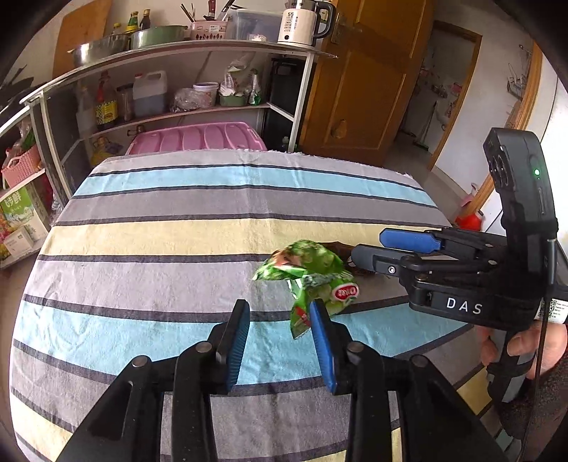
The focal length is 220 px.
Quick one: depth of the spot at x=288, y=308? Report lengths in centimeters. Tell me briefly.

From where the picture was taken, the spot at x=288, y=308 is about 15.7 cm away.

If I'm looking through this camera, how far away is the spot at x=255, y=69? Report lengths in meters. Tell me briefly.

The depth of the spot at x=255, y=69 is 0.828 m.

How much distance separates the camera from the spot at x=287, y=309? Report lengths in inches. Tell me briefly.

The estimated depth of the spot at x=287, y=309 from the camera is 6.2 in.

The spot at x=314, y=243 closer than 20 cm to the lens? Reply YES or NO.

YES

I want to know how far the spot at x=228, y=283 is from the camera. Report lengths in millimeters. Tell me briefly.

Along the camera's viewing axis, the spot at x=228, y=283 is 163 mm out.

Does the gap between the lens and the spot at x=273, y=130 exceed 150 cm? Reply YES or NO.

NO

